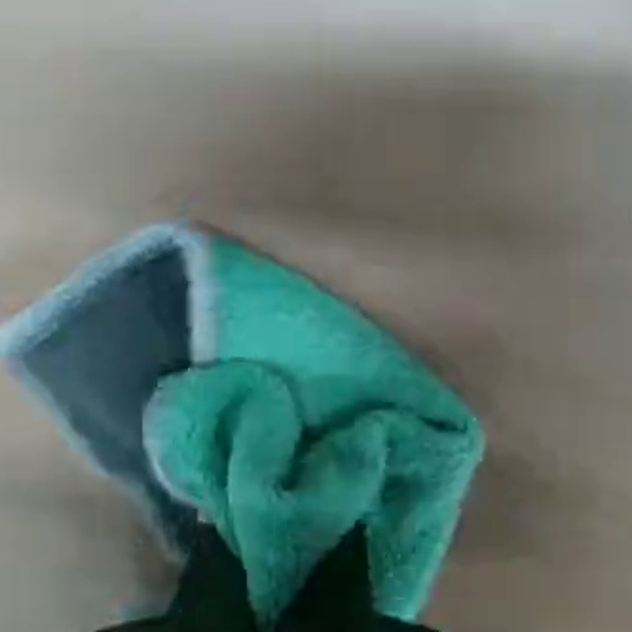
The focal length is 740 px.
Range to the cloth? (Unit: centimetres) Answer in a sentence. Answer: Measured from the camera, the cloth is 13.9 centimetres away.
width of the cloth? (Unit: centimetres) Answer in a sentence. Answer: For the cloth, the width is 10.2 centimetres.
